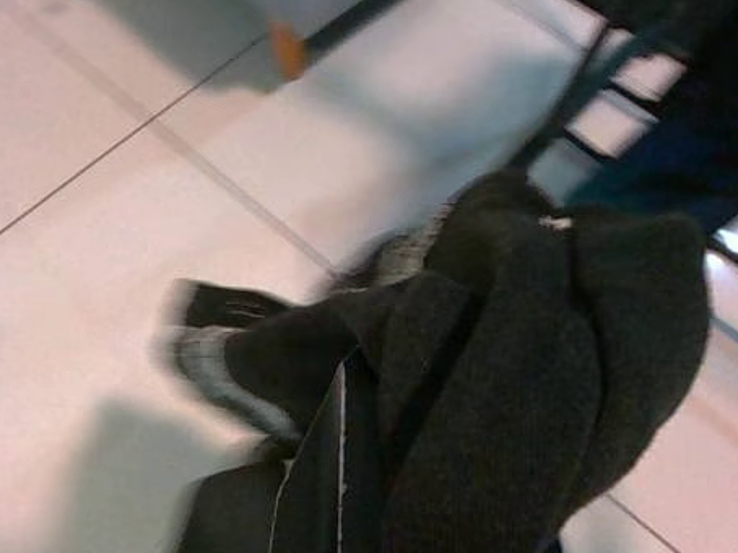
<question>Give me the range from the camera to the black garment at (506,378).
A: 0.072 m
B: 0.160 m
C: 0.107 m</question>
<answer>A: 0.072 m</answer>
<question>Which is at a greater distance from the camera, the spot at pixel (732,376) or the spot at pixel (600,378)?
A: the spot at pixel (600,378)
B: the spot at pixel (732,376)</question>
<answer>B: the spot at pixel (732,376)</answer>
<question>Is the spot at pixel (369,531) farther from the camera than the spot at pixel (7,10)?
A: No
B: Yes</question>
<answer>A: No</answer>
